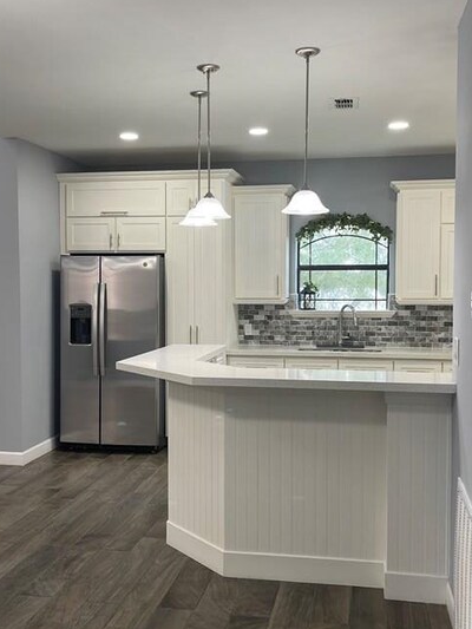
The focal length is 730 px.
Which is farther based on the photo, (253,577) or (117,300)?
(117,300)

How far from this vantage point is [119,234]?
6275 mm

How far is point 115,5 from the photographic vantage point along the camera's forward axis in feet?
9.65

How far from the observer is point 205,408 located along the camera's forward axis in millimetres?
3676

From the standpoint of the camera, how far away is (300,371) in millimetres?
3662

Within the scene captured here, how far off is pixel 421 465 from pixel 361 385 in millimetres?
454

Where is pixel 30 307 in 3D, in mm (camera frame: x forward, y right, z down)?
(5711, -1629, -56)

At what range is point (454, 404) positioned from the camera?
10.5 feet

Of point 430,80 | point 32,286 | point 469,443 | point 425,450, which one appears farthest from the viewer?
point 32,286

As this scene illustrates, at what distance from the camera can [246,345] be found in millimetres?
6707

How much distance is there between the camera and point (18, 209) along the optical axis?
5.54 m

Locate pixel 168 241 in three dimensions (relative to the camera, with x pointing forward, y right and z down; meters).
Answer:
(6.21, -0.58, -0.63)

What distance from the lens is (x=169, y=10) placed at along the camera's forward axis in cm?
300

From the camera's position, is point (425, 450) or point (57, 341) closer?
point (425, 450)

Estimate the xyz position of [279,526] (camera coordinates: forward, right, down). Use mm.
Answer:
(3546, 208, 1030)

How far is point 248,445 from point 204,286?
2798 millimetres

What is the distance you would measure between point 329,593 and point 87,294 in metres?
3.43

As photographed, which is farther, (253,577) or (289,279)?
(289,279)

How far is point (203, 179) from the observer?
6164mm

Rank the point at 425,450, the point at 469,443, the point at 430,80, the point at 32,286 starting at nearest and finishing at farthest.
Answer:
the point at 469,443
the point at 425,450
the point at 430,80
the point at 32,286

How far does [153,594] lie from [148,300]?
300cm

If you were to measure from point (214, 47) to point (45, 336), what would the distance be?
10.8 ft

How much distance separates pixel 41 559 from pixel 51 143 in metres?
3.39
